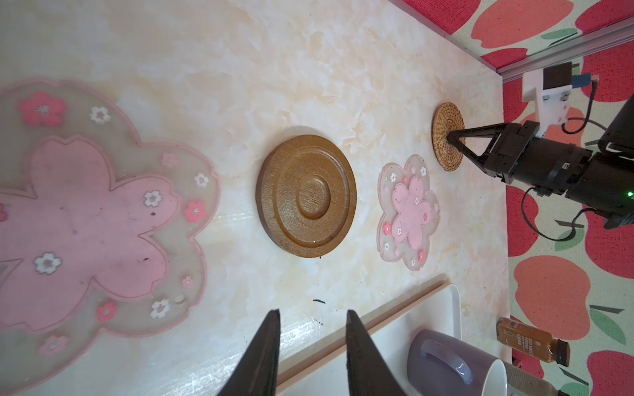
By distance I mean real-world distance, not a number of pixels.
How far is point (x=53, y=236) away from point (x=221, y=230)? 0.088 m
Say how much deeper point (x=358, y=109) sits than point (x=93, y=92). 0.129 m
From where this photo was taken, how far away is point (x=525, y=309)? 0.592 m
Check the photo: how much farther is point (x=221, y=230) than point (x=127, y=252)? 0.032 m
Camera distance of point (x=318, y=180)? 0.220 m
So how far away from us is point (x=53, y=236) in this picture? 0.122 m
